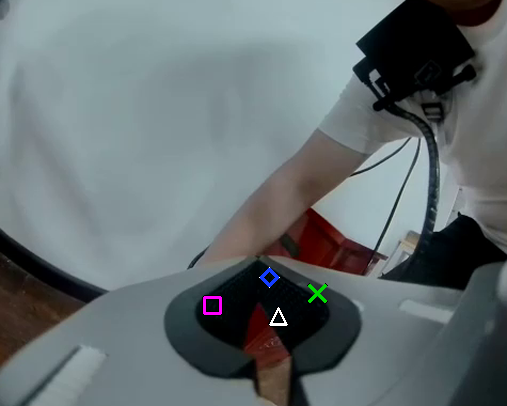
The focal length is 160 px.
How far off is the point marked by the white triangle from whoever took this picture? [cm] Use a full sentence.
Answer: Looking through the camera, the point marked by the white triangle is about 7.3 cm away.
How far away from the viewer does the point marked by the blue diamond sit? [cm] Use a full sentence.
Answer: The point marked by the blue diamond lies at roughly 7.7 cm from the camera.
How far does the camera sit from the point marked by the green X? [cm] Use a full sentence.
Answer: The point marked by the green X has a depth from the camera of 5.4 cm.
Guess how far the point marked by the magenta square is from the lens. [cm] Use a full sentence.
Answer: The point marked by the magenta square sits 5.7 cm from the camera.
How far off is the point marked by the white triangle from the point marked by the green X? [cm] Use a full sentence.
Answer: The Euclidean distance from the point marked by the green X to the point marked by the white triangle measures 3.2 cm.
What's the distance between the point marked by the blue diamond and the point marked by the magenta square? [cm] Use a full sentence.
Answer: In the real scene, the point marked by the blue diamond and the point marked by the magenta square are separated by 3.1 cm, point to point.
